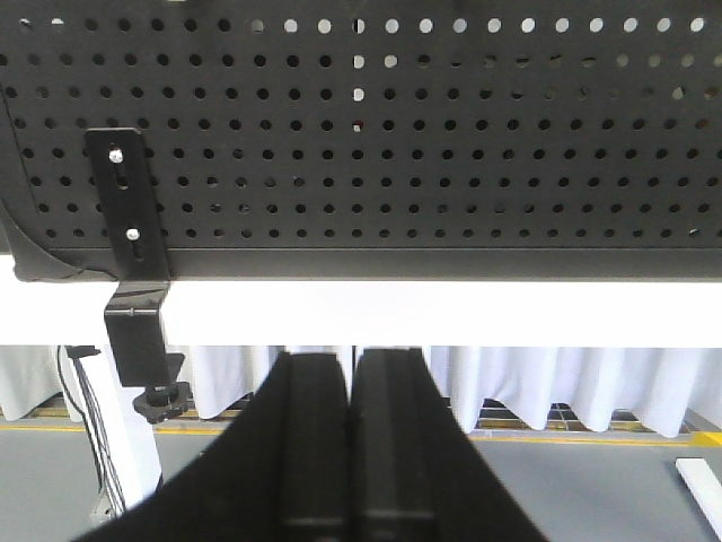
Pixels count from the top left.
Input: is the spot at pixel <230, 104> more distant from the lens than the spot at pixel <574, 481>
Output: No.
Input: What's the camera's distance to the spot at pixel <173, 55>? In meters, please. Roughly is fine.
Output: Roughly 0.27m.
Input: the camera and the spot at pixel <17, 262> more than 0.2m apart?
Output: Yes.
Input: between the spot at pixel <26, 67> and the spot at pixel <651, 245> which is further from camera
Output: The spot at pixel <651, 245> sits farther back.
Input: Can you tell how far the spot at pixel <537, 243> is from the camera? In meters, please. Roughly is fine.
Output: Maybe 0.32m.
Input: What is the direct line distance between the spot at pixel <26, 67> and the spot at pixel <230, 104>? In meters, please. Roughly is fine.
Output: It comes to 0.10m.
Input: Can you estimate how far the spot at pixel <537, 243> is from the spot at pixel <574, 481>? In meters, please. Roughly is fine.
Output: Just about 1.11m.
